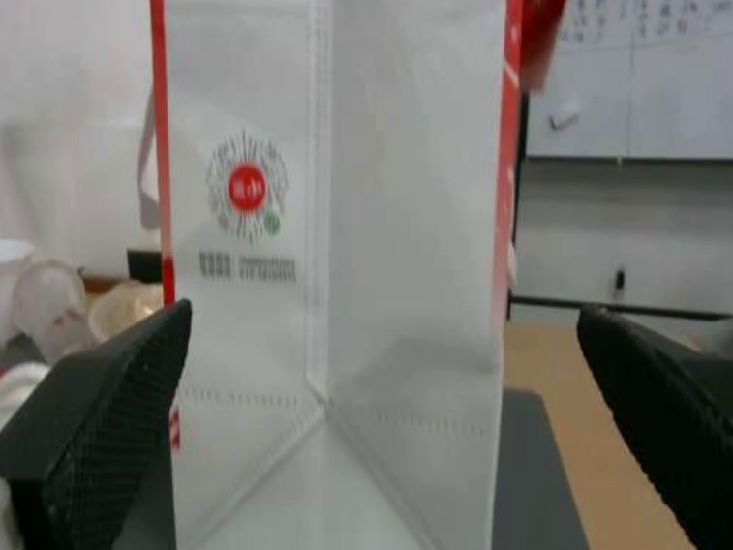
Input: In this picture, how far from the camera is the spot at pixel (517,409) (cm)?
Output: Around 49.9 centimeters
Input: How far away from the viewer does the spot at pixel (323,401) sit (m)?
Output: Around 0.268 meters
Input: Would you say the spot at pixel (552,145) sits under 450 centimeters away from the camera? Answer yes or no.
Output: Yes
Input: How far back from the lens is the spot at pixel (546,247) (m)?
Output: Around 2.788 meters
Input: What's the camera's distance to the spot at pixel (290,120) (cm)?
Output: Around 25.1 centimeters
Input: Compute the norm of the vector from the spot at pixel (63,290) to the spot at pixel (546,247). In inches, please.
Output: Around 103.7 inches
